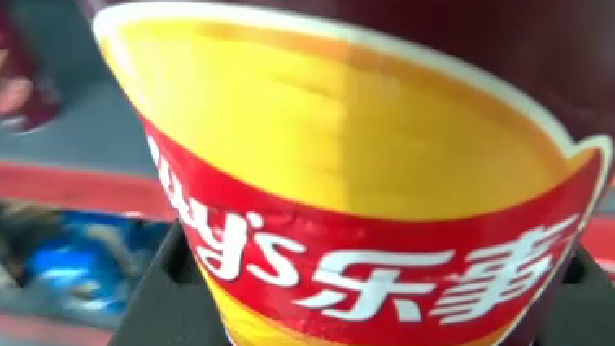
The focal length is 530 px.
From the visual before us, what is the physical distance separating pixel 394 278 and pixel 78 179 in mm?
520

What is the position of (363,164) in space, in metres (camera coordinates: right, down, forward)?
(0.005, -0.001, 0.048)

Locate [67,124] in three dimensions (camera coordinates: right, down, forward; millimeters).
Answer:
(-253, -52, 562)

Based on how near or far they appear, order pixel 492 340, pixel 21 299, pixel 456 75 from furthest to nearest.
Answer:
1. pixel 21 299
2. pixel 492 340
3. pixel 456 75

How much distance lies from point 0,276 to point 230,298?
1013mm

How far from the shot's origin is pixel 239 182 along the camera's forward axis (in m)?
0.053

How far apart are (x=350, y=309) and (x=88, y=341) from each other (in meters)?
0.952

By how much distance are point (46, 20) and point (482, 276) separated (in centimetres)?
76.9

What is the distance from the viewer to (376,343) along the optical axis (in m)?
0.066

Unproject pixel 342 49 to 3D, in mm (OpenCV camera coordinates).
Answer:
(3, -10, 41)

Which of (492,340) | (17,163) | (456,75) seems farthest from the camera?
(17,163)

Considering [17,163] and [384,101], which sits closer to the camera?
[384,101]

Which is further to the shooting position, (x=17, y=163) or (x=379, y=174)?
(x=17, y=163)

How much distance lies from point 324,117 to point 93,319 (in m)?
0.958

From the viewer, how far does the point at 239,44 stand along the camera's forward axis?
4.3cm

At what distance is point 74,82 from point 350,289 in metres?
0.623

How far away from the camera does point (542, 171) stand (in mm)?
50

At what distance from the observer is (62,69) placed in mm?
630

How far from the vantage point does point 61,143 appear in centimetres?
54.5

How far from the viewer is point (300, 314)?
64 millimetres

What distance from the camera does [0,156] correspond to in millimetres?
549

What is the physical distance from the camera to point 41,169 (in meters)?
0.534
